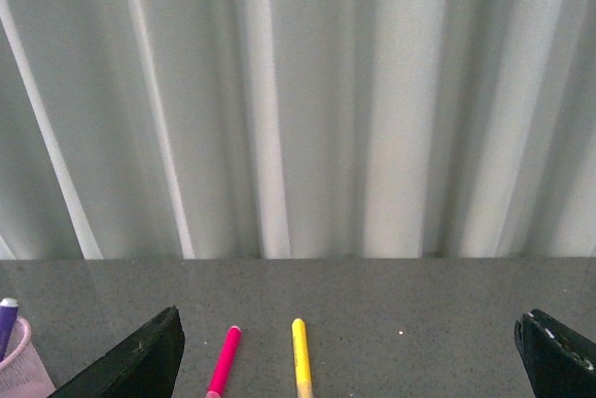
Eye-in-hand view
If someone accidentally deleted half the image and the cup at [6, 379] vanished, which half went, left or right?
left
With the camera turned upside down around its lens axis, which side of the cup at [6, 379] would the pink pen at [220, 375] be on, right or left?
left
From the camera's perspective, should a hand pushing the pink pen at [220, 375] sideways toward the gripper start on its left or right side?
left
